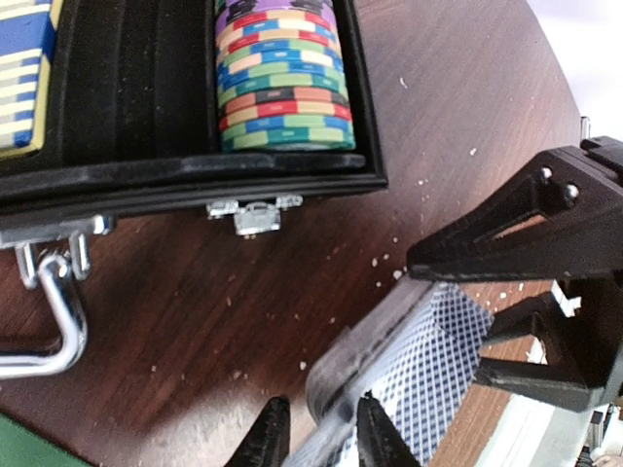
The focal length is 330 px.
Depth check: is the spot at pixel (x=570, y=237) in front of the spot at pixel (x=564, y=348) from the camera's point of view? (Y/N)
Y.
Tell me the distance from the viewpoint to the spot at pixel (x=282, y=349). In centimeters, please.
12.0 centimeters.
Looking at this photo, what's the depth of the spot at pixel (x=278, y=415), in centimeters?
7.8 centimeters.
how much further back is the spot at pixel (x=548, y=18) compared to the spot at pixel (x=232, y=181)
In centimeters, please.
23.8 centimeters.
